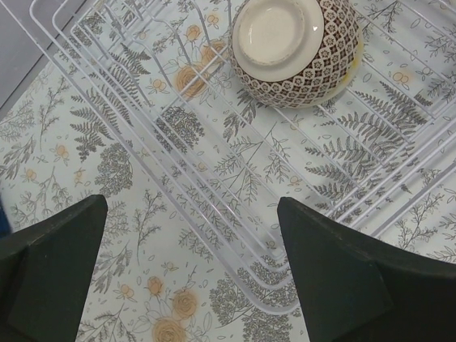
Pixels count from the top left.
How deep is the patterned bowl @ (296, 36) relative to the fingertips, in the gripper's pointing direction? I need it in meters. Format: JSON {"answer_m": 0.145}
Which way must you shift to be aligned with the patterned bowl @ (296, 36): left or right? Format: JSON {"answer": "right"}
